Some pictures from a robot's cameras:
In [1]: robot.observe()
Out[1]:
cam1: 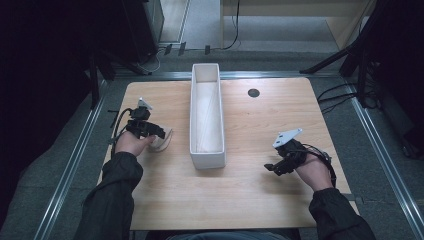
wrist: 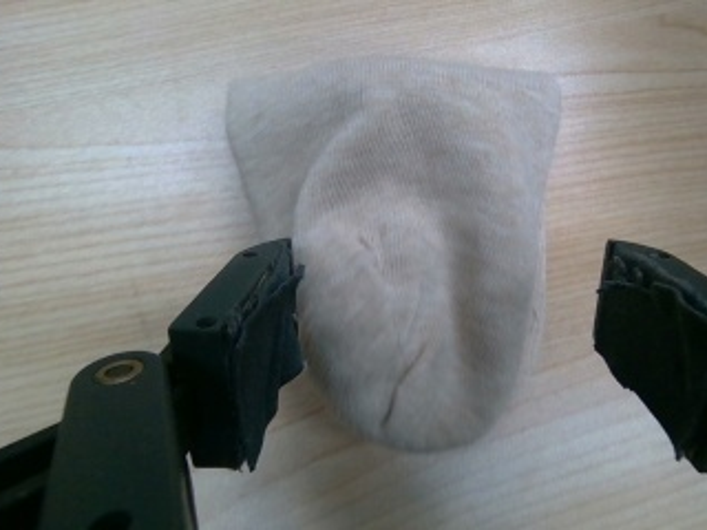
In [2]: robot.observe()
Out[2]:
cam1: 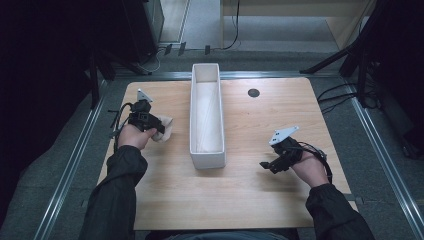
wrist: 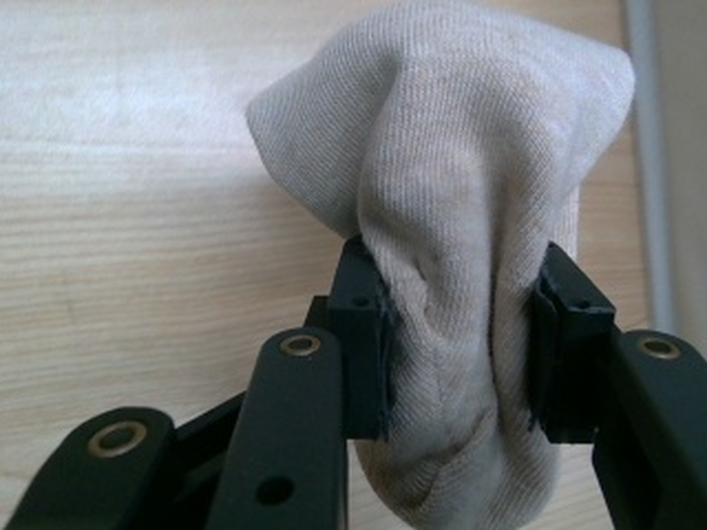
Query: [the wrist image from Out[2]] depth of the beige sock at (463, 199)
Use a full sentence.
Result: Relative to the camera, the beige sock at (463, 199) sits at a depth of 8.5 cm.
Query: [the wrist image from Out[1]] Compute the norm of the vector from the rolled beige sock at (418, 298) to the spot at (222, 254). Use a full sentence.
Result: The rolled beige sock at (418, 298) and the spot at (222, 254) sit about 5.8 cm from each other.
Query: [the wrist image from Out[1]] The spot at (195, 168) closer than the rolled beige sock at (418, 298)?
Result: no
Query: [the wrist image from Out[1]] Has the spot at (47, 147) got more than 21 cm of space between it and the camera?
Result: no
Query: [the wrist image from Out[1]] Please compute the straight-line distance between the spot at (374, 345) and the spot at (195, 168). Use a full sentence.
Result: The Euclidean distance from the spot at (374, 345) to the spot at (195, 168) measures 7.2 cm.
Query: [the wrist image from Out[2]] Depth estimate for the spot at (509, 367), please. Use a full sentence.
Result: The distance between the camera and the spot at (509, 367) comes out to 8.9 cm.
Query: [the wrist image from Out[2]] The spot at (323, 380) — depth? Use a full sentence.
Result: The spot at (323, 380) sits 6.8 cm from the camera.
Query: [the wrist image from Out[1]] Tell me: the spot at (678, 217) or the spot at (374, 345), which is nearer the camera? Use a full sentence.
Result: Comparing the spot at (678, 217) with the spot at (374, 345), the nearer to the camera is the spot at (374, 345).
